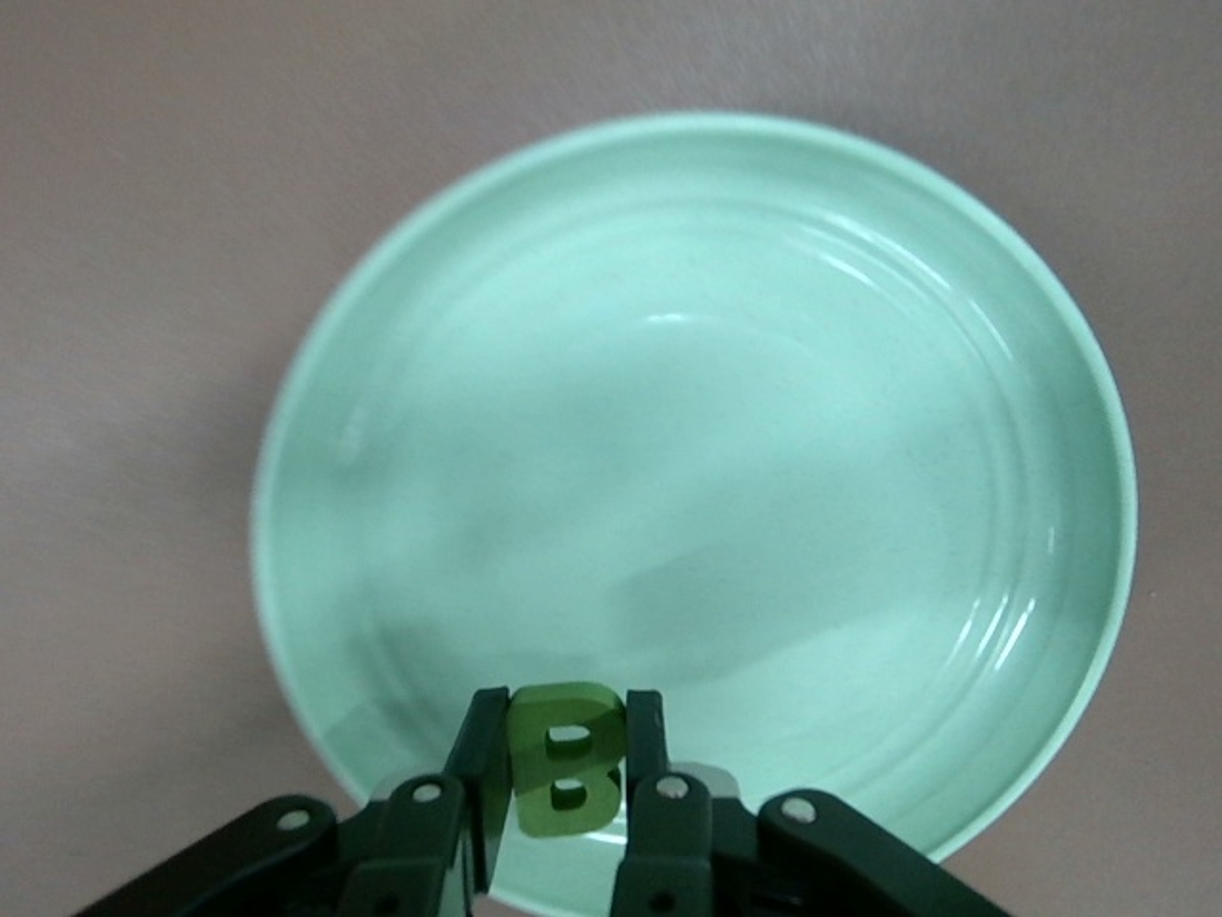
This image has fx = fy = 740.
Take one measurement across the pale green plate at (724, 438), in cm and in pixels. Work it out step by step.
Actual size ≈ 18.8 cm
Opposite edges: (270, 429), (1136, 518)
Size in the image = √((1136 − 270)² + (518 − 429)²) = 871 px
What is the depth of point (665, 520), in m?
0.186
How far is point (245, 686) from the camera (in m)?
0.201
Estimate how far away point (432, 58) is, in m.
0.162
